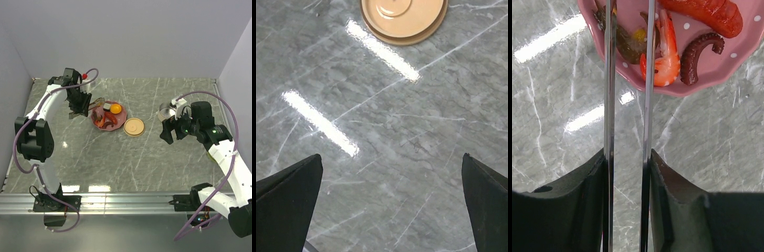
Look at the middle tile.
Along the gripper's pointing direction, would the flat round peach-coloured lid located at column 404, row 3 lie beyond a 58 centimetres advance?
nope
